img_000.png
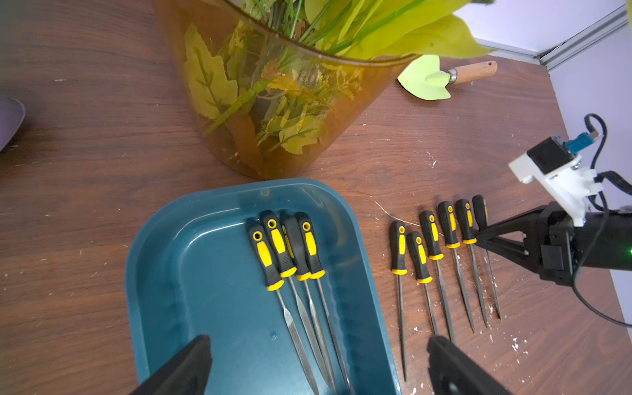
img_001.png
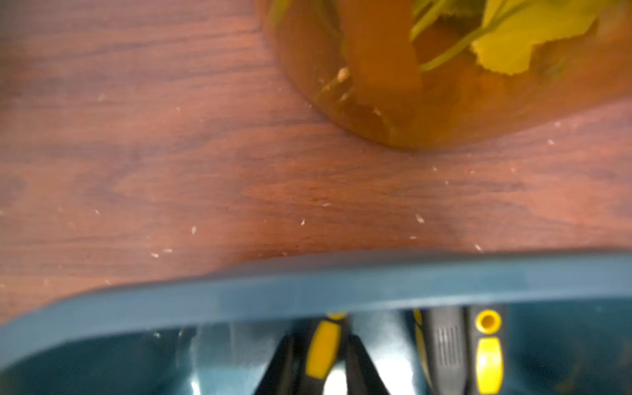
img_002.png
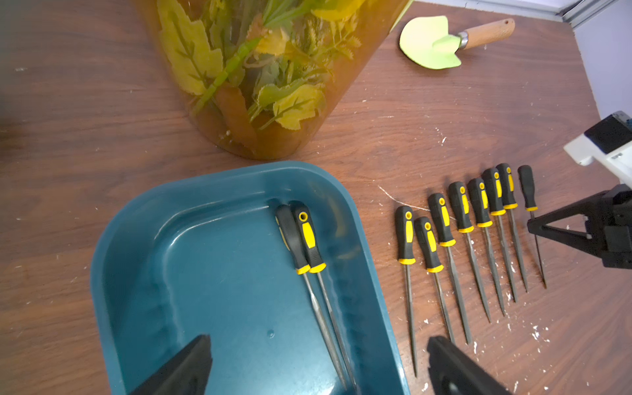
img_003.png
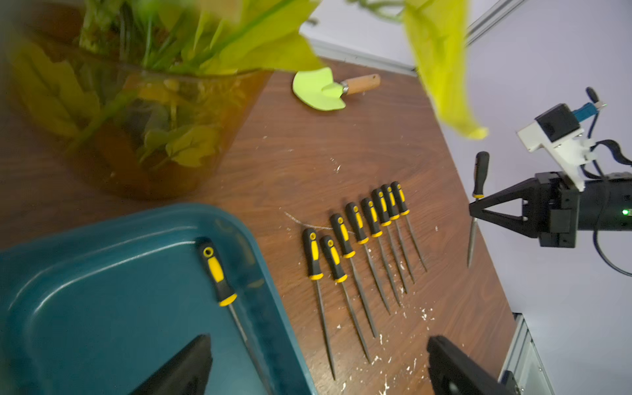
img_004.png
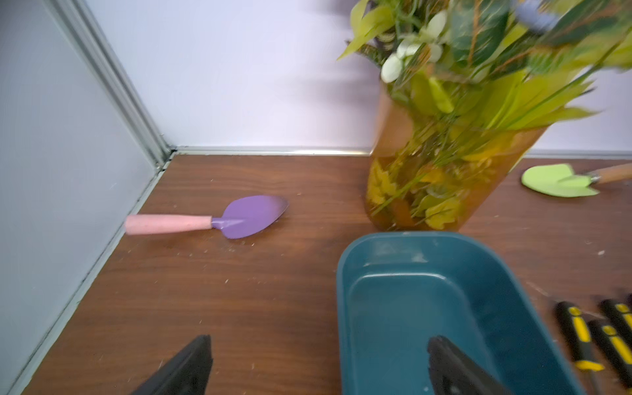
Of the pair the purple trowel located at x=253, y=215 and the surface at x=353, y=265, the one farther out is the purple trowel located at x=253, y=215.
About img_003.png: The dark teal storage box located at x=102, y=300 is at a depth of 176 mm.
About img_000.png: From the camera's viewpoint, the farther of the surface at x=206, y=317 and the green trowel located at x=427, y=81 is the green trowel located at x=427, y=81.
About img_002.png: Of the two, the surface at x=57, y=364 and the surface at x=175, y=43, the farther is the surface at x=57, y=364.
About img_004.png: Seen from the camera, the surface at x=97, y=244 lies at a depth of 319 mm.
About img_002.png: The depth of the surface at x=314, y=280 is 216 mm.
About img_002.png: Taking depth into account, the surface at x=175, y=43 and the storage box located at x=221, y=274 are 155 mm apart.
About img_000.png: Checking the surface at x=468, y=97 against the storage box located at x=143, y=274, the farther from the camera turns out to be the surface at x=468, y=97.
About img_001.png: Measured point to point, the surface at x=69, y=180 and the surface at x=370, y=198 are 131 mm apart.
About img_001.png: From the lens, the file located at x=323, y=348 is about 81 mm away.
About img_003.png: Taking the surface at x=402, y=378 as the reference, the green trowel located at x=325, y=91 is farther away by 55 mm.
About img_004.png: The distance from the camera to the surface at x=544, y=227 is 327 mm.
